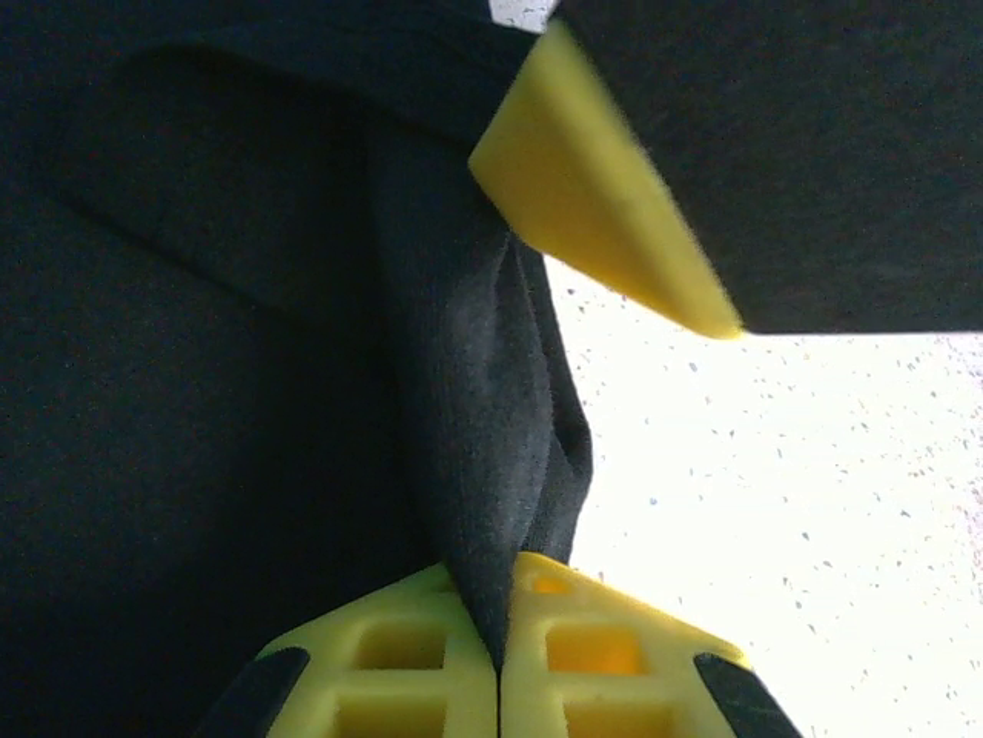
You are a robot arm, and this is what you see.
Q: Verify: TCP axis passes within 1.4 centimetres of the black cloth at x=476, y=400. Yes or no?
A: No.
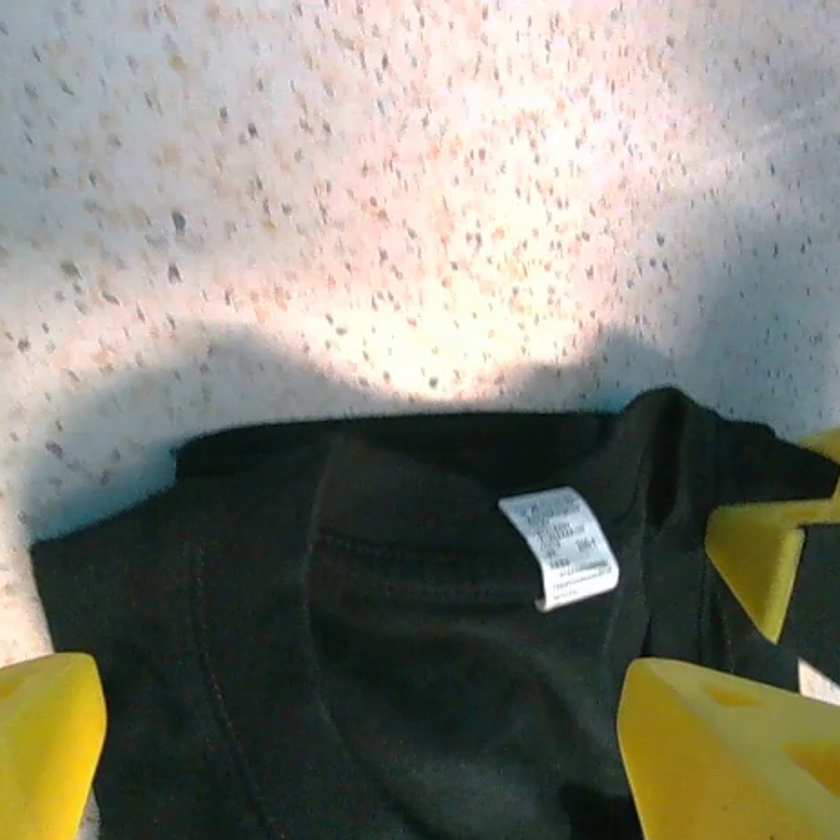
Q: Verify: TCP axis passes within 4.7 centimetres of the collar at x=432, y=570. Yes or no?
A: Yes.
